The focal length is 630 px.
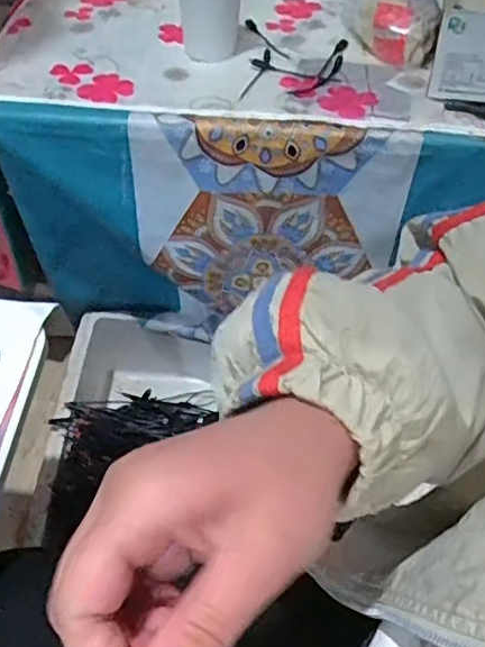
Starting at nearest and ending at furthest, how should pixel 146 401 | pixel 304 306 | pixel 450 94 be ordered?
pixel 304 306 < pixel 450 94 < pixel 146 401

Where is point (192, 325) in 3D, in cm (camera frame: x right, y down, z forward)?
(-7.7, 0.3, 96.7)

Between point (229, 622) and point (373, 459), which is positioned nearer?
point (229, 622)

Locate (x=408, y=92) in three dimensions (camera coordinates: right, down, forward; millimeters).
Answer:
(190, -266, 751)

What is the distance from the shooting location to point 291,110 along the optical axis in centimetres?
71.9

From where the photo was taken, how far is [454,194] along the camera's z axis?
0.709m

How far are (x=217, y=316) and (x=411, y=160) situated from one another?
1.173ft

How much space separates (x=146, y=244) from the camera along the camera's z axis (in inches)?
32.04

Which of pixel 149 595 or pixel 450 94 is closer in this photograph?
pixel 149 595

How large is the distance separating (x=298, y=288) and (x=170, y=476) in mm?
112

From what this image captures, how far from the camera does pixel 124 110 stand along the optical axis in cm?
71.1

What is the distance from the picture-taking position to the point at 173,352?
1.044 meters

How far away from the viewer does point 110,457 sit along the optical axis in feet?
2.525

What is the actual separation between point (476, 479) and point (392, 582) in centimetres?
7.6

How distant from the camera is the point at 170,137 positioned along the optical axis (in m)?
0.709

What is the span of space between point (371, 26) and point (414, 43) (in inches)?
2.32

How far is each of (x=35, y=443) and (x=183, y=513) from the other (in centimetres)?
88.8

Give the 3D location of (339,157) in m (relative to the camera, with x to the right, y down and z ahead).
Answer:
(0.108, -0.185, 0.721)

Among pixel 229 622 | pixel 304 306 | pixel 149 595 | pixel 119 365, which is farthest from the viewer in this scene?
pixel 119 365

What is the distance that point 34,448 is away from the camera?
1.014 meters

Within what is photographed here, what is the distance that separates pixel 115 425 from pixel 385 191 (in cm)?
45.4

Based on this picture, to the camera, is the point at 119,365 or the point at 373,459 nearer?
the point at 373,459

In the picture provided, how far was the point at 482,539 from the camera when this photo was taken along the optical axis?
0.874 feet
